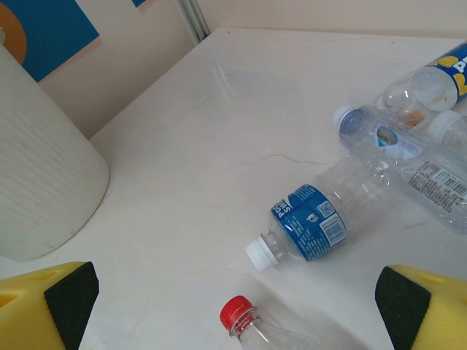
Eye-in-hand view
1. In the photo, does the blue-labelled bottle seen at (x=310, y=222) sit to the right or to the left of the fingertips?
right
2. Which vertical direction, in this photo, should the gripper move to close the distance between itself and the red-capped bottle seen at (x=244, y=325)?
down
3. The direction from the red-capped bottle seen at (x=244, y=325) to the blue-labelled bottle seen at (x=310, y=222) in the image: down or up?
up
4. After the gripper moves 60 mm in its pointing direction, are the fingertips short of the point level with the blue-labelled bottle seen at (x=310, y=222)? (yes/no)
yes
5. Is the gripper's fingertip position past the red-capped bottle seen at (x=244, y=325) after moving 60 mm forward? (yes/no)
no
